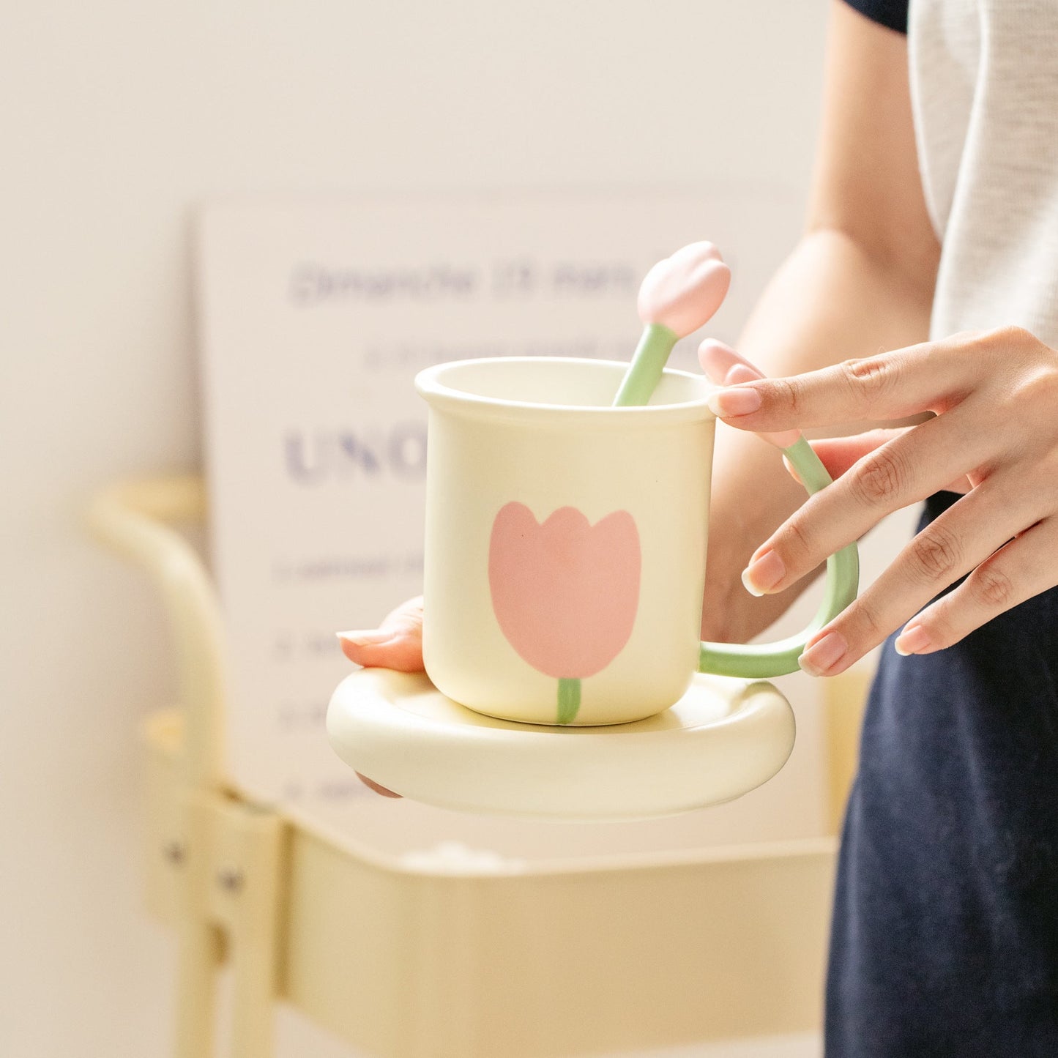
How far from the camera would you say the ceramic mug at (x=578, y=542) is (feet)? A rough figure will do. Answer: 2
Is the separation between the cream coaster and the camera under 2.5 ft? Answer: yes
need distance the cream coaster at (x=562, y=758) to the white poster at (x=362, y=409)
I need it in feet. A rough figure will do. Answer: 2
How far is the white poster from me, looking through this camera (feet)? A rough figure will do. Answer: 4
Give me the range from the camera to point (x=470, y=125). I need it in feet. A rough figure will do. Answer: 4
